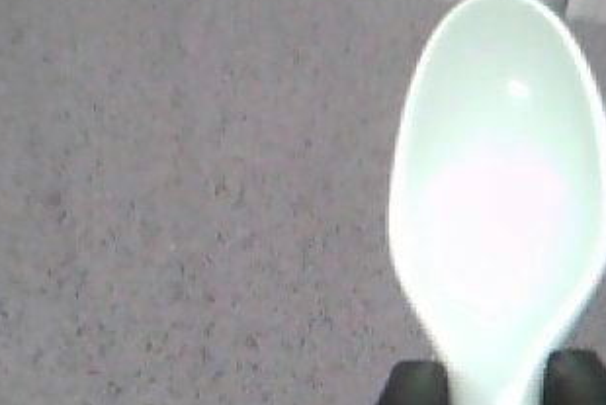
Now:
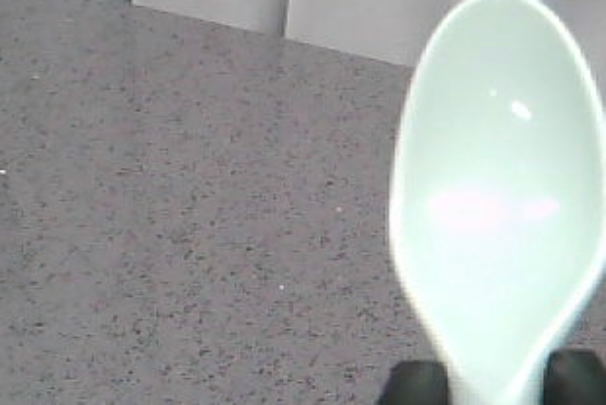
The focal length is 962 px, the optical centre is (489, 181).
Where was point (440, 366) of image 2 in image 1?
on the gripper
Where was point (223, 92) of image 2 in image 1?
[100, 26]
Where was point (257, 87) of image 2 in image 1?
[138, 16]
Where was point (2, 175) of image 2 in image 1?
out of view
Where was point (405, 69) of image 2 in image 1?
out of view
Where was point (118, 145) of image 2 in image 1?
out of view
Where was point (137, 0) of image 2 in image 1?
out of view
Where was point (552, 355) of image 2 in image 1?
on the gripper
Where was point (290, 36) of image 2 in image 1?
out of view
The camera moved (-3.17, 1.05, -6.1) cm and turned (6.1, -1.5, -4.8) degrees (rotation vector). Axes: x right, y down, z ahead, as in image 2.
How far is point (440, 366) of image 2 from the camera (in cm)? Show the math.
Same point in image 1: it moves with the camera, so can't triangulate
Depth ~ 11.5 cm
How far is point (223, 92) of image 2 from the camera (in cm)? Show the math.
Same point in image 1: (100, 26)
Lens distortion: small
Corrected for the turn = (100, 26) rotated by (-6.1, 1.5, 4.8) degrees = (144, 100)
Disparity in x = 144 - 223 = -79 px
Pixels from centre = 144 - 489 = -345 px
Depth = (focal length * move right - pixels from centre * move ahead) / disparity = (962 * (-3.17) - (-345) * (-6.1)) / (-79) = (-3049.54 - 2104.5) / (-79) = -5154.04 / (-79) = 65.2 cm
